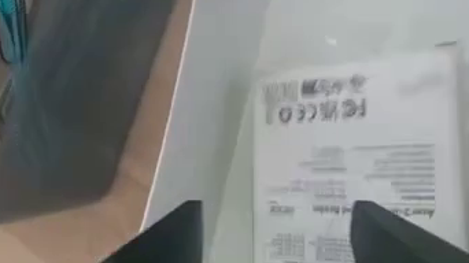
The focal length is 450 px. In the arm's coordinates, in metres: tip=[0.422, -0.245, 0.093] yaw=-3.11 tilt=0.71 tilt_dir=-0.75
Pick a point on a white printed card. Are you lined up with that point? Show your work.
White printed card: pixel (313, 192)
Going straight down, the gripper lands at: (376, 216)
Offset right in the picture: about -0.019 m
Offset up in the picture: about 0.010 m
Picture right, in the arm's axes = (cos(yaw), sin(yaw)) = (cos(-3.11), sin(-3.11)) = (-1.000, -0.032)
Picture up, in the arm's axes = (-sin(yaw), cos(yaw)) = (0.032, -1.000)
Move = offset right * picture right + offset up * picture up = -0.019 * (-1.000, -0.032) + 0.010 * (0.032, -1.000) = (0.019, -0.009) m
New position = tip + move = (0.422, -0.245) + (0.019, -0.009) = (0.441, -0.254) m
Length of the move = sqrt(0.019^2 + (-0.009)^2) = 0.021 m
Lined up (within 0.02 m)? 0.021 >= 0.02, so no
